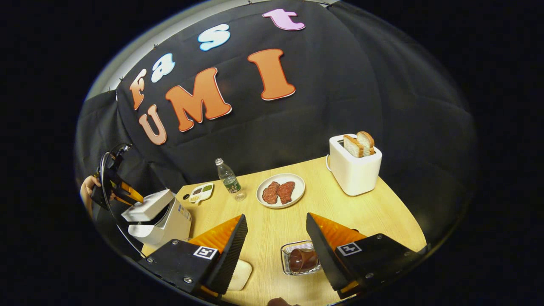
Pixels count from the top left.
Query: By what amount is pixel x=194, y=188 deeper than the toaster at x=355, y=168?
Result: about 42.5cm
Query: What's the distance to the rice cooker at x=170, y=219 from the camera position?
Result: about 31.7cm
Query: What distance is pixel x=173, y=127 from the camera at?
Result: about 61.8cm
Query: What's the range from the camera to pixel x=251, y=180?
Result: about 67.3cm
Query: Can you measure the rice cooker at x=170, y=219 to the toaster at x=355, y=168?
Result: about 61.8cm
